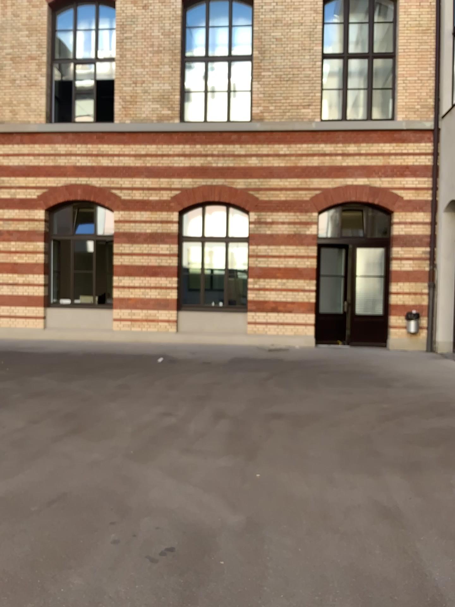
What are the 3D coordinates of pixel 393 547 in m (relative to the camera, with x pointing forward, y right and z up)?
(2.75, 0.89, -1.33)

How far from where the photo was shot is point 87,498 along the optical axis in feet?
11.1

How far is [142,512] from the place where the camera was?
3.16 metres

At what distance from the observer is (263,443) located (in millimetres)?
4574

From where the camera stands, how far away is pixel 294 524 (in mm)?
3018

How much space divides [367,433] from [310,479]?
1293 mm

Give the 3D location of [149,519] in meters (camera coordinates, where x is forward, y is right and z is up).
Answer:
(3.07, -0.48, -1.31)

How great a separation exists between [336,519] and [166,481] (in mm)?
1259

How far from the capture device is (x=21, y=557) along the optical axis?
261cm

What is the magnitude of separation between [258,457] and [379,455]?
101cm

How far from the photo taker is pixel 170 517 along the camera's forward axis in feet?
10.2

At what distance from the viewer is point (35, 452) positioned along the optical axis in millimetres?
4340

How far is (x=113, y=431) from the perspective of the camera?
4902 millimetres

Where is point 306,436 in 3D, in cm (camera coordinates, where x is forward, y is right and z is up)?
(476, 72, -126)

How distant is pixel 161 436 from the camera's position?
477 centimetres
